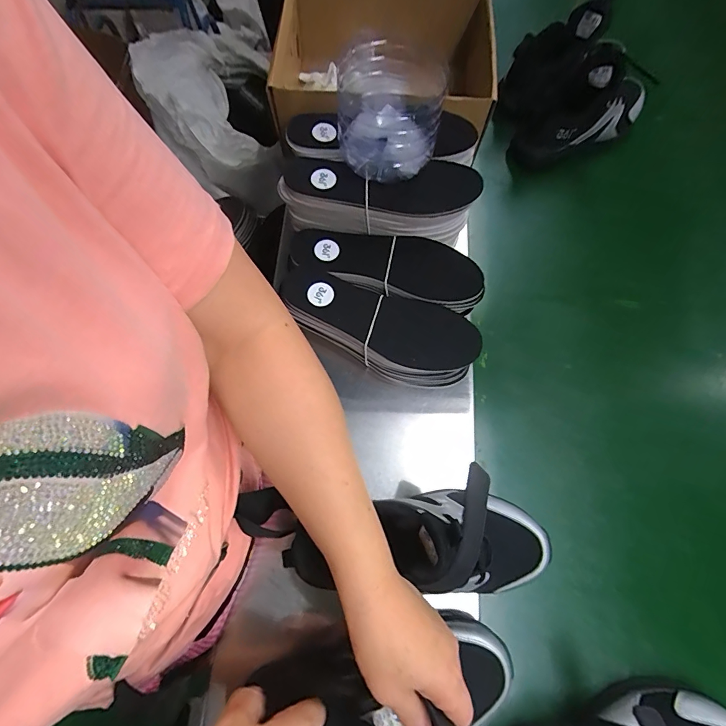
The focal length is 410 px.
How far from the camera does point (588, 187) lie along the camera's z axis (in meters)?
0.590

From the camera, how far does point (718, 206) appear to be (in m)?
0.577

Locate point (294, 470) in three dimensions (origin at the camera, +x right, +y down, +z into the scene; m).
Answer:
(-0.044, 0.068, 0.258)

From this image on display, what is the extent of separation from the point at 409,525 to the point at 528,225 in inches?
19.80

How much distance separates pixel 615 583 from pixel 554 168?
21.24 inches

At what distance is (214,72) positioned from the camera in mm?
1014

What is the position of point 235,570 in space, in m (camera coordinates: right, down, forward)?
(-0.104, 0.169, 0.330)

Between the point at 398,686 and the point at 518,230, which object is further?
the point at 518,230

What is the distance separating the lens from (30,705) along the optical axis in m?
0.167

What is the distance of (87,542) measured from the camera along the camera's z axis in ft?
0.544

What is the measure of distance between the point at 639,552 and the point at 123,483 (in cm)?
48.0

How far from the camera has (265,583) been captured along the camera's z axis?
1.551 feet

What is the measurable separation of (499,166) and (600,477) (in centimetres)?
43.7

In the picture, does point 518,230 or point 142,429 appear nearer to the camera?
point 142,429

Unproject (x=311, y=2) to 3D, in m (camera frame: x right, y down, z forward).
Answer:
(-0.070, -0.484, 0.545)

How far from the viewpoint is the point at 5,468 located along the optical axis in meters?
0.138

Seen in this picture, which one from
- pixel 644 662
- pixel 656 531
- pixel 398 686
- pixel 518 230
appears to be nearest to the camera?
pixel 398 686

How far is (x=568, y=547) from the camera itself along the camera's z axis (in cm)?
41.6

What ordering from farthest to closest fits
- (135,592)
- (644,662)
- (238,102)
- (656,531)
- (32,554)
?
(238,102), (656,531), (644,662), (135,592), (32,554)

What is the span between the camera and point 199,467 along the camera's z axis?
257 mm

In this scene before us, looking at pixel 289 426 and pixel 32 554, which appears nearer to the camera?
pixel 32 554

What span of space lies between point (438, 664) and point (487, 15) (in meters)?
0.686

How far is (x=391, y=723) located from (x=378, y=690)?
4.9 centimetres
